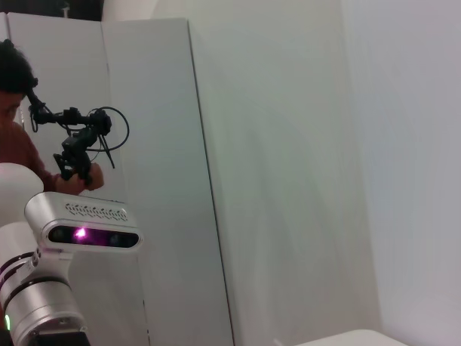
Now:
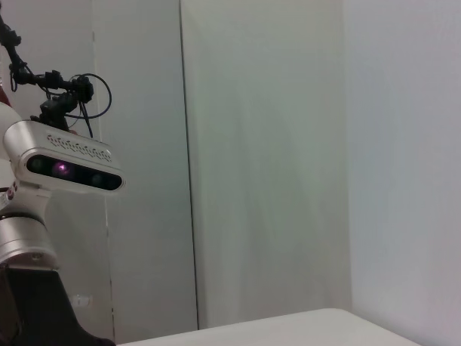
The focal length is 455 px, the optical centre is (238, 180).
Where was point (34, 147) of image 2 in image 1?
[54, 219]
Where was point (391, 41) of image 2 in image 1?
[394, 63]
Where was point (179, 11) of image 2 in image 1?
[187, 35]
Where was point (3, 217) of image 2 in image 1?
[30, 283]
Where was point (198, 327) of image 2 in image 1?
[233, 344]
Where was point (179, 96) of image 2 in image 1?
[194, 117]
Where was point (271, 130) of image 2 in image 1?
[287, 146]
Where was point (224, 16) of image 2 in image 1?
[231, 37]
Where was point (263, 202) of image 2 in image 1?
[286, 217]
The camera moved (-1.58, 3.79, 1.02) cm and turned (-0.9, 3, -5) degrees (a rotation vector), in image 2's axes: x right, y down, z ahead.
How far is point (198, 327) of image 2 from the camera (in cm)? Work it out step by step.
Match in image 1: (233, 344)
Lens distortion: small
Corrected for the turn = (233, 344) rotated by (0.9, -3, 5) degrees = (195, 334)
Disparity in y = 334 - 327 = 7 px, too small to triangulate
Depth by eye ~ 208.9 cm
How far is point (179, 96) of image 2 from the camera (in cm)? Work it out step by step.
Match in image 1: (194, 117)
Lens distortion: small
Corrected for the turn = (194, 117) rotated by (0.9, -3, 5) degrees = (176, 105)
Disparity in y = 105 - 96 = 9 px, too small to triangulate
Depth by eye ~ 203.5 cm
